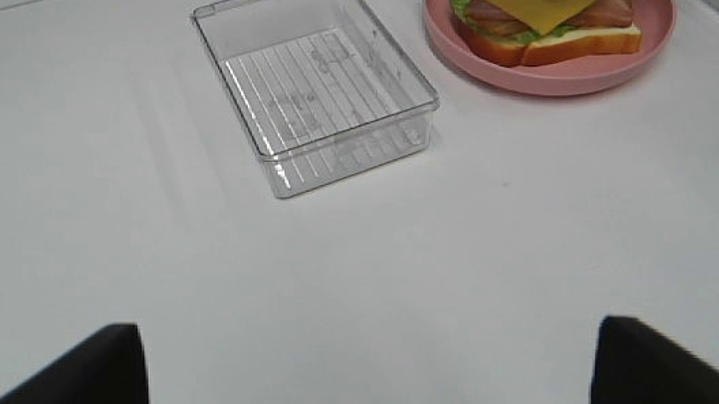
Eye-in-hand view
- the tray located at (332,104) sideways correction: Left 2.2 centimetres
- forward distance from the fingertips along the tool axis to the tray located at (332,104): 43.1 centimetres
